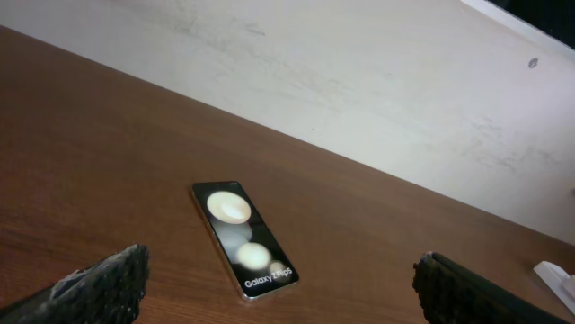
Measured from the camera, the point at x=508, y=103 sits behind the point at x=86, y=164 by 0.277 meters.
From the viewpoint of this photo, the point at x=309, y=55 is 0.558 meters away.
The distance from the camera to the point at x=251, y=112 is 0.615 meters.
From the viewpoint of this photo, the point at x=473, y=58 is 0.566 meters away.
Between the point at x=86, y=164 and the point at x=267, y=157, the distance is 0.274 meters.
